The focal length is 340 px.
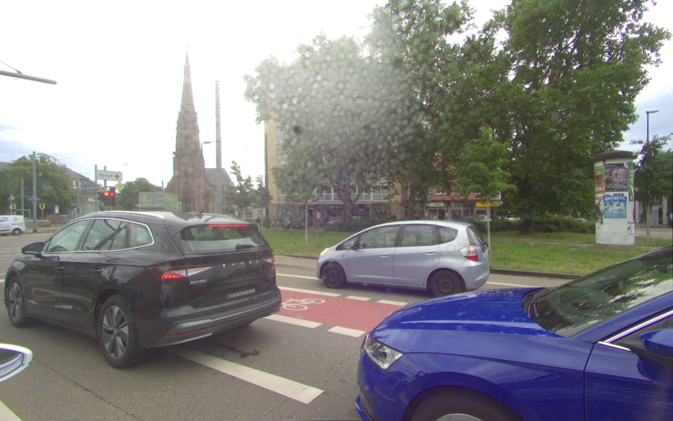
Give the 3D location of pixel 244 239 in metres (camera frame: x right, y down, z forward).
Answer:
(-1.22, 0.29, 4.54)

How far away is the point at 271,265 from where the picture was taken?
4.28 meters

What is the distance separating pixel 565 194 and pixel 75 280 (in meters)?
25.9

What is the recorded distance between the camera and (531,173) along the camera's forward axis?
26741mm

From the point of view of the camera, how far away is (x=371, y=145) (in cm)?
2832

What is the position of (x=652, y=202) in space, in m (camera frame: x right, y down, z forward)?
(17.86, -0.81, 19.46)

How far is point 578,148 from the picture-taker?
22807mm

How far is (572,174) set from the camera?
914 inches

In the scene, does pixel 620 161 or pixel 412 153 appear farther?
pixel 412 153

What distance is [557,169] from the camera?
2744cm

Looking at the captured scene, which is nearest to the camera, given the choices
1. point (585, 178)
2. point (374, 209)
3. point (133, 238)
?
point (133, 238)

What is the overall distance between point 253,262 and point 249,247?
0.18 metres

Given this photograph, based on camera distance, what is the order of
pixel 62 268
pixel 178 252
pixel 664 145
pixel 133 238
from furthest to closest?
pixel 664 145, pixel 62 268, pixel 133 238, pixel 178 252

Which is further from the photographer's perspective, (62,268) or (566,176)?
(566,176)

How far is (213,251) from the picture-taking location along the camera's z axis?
366 centimetres

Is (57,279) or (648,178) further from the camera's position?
(648,178)

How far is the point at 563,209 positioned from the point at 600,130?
19.3 ft

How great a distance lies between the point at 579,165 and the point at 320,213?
1312 inches

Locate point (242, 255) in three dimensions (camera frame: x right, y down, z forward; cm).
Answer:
(-107, 42, 391)

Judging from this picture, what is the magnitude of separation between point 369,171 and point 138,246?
2376 cm

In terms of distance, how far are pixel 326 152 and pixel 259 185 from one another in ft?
29.4

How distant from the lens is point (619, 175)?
1477 cm

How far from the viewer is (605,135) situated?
2236 cm
